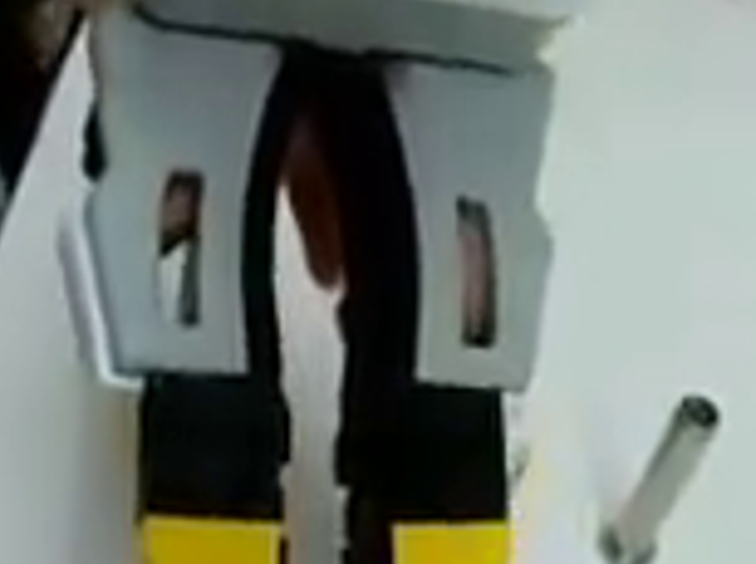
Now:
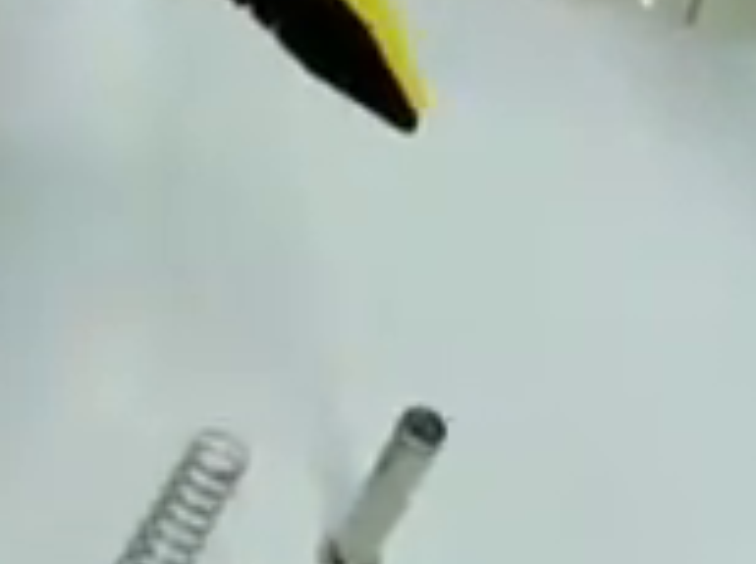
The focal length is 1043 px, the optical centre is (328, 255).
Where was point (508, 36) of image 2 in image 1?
[716, 43]
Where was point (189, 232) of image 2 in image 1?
hidden
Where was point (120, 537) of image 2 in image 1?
hidden
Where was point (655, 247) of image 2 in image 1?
out of view
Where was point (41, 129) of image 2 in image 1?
hidden
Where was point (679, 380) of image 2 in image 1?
out of view
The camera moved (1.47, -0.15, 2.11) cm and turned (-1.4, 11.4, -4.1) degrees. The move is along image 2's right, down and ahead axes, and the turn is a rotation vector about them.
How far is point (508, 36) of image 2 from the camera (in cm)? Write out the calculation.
Same point in image 1: (716, 43)
Lens distortion: too large to triangulate
Depth by eye ≈ 53.1 cm
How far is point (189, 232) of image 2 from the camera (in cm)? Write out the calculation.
Same point in image 1: hidden, so can't triangulate
Depth by eye ≈ 34.5 cm
